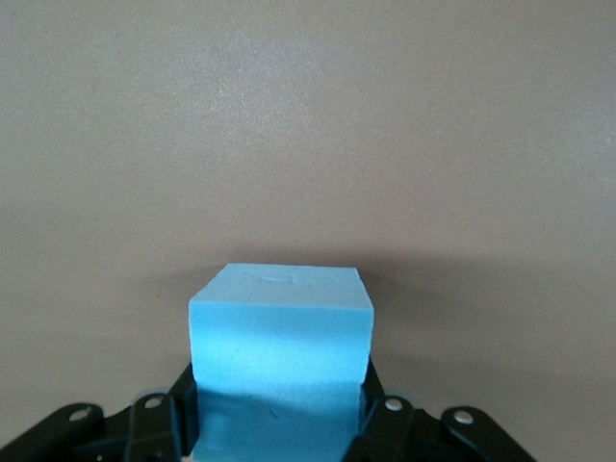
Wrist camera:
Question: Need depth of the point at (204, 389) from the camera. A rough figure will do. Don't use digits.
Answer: thirteen centimetres

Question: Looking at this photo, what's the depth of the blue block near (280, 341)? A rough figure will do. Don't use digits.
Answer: twelve centimetres

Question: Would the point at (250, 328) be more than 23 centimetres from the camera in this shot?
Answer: no

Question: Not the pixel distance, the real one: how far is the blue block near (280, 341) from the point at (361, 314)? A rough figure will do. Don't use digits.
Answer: three centimetres

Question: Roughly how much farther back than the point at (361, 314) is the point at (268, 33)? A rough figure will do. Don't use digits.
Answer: five centimetres

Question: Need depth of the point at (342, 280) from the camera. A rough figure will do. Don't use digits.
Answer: sixteen centimetres

